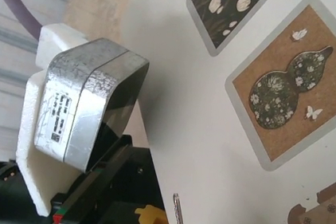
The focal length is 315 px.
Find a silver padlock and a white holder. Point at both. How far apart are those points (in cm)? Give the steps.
Silver padlock: at (86, 100), depth: about 10.0 cm
White holder: at (32, 173), depth: about 12.1 cm
Difference across the image: about 3.8 cm
Depth difference = 12.1 - 10.0 = 2.1 cm
Total distance = sqrt(difference across the image^2 + depth difference^2) = sqrt(3.8^2 + 2.1^2) = 4.3 cm
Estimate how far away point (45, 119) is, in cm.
10.6
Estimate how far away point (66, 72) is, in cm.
9.9
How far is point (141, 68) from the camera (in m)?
0.120
